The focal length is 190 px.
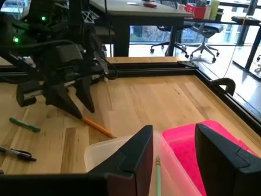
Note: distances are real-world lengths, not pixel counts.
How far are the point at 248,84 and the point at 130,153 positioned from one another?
125.00 inches

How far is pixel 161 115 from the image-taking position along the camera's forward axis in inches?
17.80

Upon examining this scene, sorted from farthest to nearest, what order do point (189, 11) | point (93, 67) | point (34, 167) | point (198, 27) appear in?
point (198, 27)
point (189, 11)
point (93, 67)
point (34, 167)

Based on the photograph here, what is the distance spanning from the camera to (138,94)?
1.743 ft

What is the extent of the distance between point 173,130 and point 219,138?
29.0 centimetres

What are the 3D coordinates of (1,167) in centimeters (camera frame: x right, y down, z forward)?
(-19.8, 10.8, 32.1)

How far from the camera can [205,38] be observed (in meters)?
3.38

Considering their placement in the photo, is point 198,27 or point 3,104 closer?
point 3,104

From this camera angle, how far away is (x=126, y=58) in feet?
2.44

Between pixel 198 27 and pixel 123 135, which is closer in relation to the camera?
pixel 123 135

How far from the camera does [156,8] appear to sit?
40.89 inches

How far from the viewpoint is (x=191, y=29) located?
3.36 m

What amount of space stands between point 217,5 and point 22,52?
2.54 meters

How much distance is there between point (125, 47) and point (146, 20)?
163mm

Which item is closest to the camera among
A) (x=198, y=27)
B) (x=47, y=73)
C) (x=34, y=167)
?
(x=34, y=167)

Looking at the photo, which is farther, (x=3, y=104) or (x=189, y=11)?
(x=189, y=11)

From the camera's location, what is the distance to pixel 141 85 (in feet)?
1.91

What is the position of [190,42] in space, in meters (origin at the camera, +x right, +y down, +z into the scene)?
(1.193, -1.095, 3.689)

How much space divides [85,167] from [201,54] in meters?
3.69

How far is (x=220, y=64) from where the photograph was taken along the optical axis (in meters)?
3.28

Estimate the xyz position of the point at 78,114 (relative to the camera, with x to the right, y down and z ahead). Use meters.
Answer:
(-0.105, 0.033, 0.406)

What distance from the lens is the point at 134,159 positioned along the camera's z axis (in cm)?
6.6

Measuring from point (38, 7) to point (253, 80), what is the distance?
327.8 centimetres
